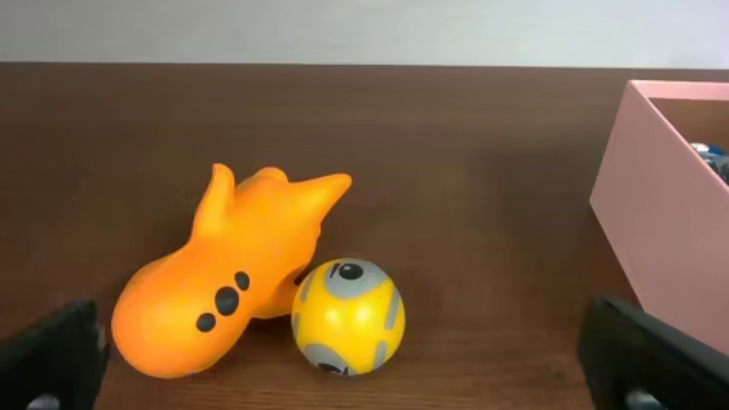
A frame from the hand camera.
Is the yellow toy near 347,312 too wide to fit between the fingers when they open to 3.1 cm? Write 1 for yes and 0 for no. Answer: 1
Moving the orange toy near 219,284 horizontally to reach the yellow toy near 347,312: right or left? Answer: right
